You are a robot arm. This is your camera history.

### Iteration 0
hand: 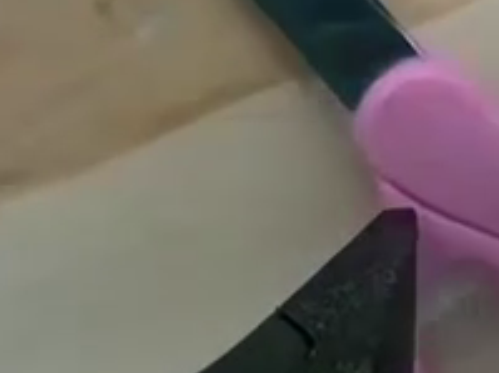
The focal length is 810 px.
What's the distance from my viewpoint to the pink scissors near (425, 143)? ~10.9 centimeters
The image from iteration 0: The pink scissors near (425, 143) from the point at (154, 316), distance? ~4.4 centimeters

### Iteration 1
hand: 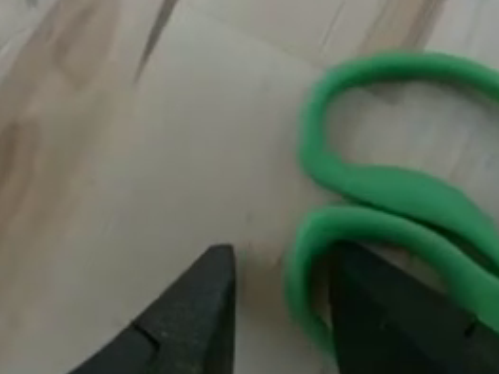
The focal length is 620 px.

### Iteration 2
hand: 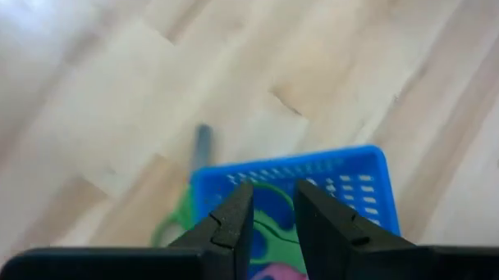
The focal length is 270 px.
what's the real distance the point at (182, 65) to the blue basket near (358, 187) ~16.3 centimeters
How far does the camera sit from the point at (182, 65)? ~21.8 centimeters
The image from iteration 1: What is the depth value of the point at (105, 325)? ~11.0 centimeters
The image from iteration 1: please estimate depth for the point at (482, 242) ~10.6 centimeters
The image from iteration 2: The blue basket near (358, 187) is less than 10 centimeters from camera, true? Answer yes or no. no
